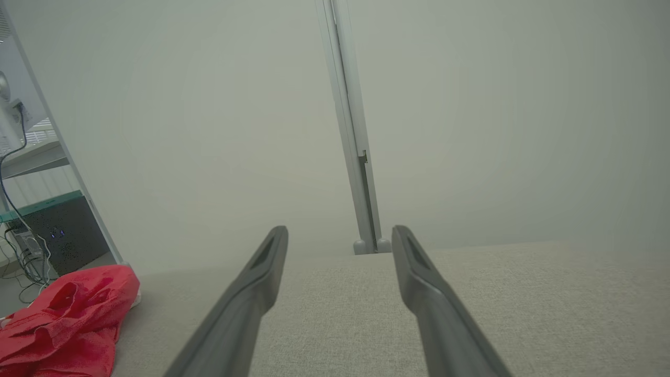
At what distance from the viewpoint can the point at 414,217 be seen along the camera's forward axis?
0.705 meters

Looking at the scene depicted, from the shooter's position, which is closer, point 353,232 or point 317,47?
point 317,47

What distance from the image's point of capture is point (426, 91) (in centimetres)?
60.4

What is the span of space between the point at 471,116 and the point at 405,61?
20.1cm

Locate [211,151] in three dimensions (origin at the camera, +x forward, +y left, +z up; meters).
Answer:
(0.764, 0.367, 0.172)

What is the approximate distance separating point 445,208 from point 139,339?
0.670m

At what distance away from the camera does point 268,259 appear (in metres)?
0.088

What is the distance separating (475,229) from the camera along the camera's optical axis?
0.674 metres

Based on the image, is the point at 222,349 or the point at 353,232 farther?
the point at 353,232

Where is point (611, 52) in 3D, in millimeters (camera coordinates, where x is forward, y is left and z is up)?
(489, -565, 319)

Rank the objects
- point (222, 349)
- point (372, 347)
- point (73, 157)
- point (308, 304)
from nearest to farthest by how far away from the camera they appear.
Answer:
point (222, 349)
point (372, 347)
point (308, 304)
point (73, 157)

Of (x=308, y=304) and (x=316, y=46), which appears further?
(x=316, y=46)

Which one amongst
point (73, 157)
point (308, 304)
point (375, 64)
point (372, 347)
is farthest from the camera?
point (73, 157)

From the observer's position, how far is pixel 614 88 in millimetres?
506

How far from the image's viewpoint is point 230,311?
70 mm

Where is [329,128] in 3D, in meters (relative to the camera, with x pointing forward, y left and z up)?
(0.686, 0.014, 0.215)

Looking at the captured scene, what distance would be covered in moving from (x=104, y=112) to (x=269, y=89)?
54.6 centimetres

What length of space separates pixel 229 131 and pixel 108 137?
0.423 meters

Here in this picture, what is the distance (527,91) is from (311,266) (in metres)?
0.594

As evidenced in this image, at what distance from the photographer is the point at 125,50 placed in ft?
2.282

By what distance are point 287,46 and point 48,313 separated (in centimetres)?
67.7

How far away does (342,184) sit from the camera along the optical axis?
725 millimetres

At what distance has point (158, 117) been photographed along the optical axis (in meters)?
0.752
